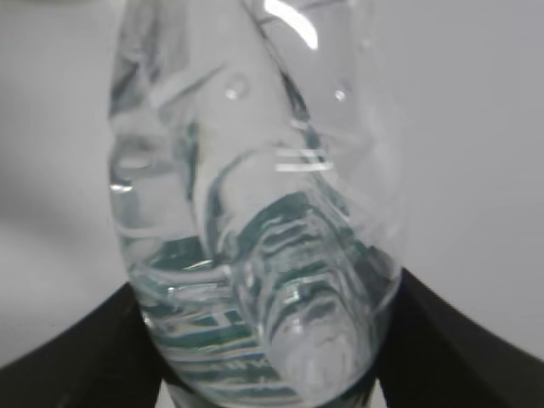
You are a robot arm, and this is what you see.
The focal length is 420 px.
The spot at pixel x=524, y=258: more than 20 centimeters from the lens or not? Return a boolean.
true
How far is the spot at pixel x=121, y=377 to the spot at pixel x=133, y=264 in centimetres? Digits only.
16.5
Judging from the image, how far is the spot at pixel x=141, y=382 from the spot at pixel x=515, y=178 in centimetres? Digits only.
30.8
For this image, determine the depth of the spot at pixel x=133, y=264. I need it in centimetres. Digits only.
23.6
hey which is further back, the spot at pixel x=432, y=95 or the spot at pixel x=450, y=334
spot at pixel x=432, y=95
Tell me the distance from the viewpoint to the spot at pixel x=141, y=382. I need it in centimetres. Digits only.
9.1
